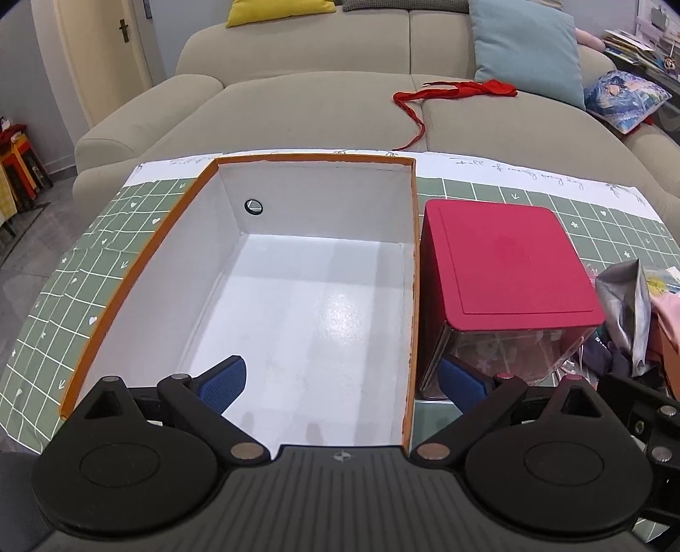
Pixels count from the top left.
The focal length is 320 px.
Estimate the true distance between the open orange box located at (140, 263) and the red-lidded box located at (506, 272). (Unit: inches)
Just about 10.2 in.
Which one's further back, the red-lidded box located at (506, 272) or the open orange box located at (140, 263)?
The open orange box lies farther out.
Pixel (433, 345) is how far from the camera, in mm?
It's about 190 mm away.
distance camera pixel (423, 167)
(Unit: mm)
470 mm or so.
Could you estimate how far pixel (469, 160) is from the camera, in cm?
It's 48.5 cm away.
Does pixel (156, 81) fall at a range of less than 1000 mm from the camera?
No.
